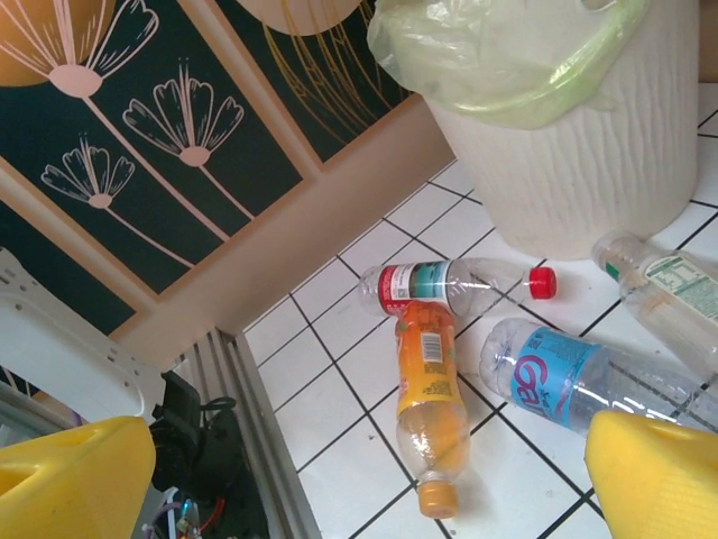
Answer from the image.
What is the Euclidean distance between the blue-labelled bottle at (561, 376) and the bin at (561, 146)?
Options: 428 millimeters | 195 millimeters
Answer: 195 millimeters
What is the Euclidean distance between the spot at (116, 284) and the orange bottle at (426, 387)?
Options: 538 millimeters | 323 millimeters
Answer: 538 millimeters
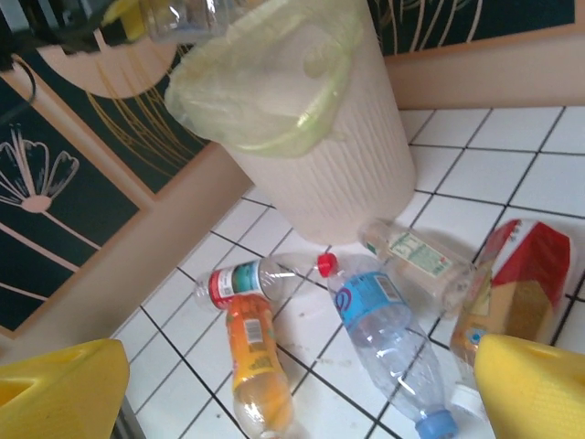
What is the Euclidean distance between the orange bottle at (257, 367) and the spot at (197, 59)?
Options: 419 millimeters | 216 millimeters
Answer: 419 millimeters
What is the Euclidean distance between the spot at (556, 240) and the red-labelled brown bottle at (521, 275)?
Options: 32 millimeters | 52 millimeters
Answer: 52 millimeters
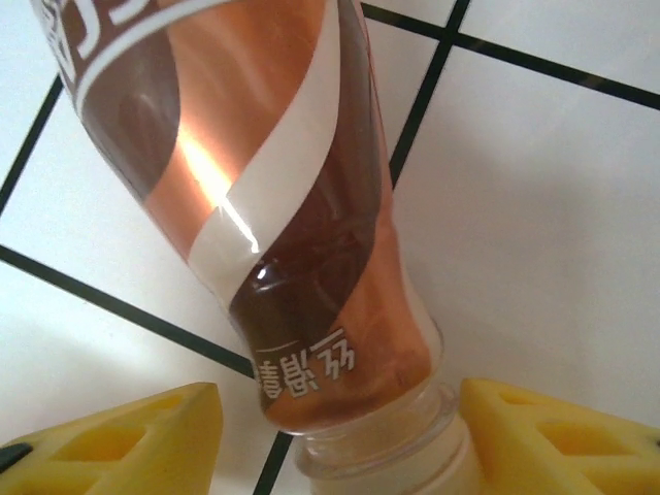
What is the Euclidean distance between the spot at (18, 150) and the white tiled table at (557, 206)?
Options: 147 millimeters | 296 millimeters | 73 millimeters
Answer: 147 millimeters
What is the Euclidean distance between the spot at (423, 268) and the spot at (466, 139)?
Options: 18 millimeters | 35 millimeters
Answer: 35 millimeters
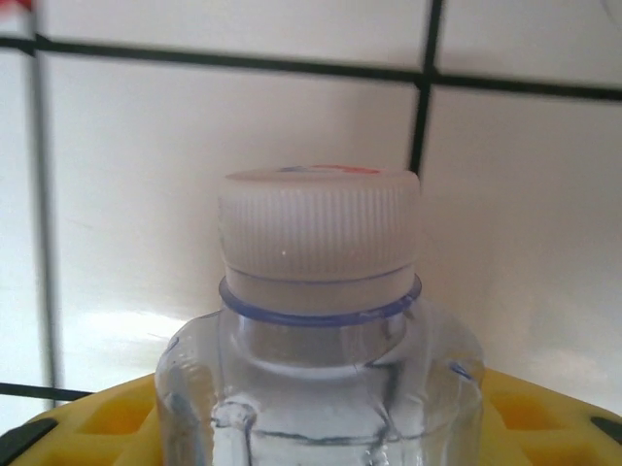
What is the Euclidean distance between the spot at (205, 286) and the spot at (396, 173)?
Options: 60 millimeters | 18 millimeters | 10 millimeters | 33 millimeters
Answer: 60 millimeters
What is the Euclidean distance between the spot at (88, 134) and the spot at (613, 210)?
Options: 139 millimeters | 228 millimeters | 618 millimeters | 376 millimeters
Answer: 139 millimeters
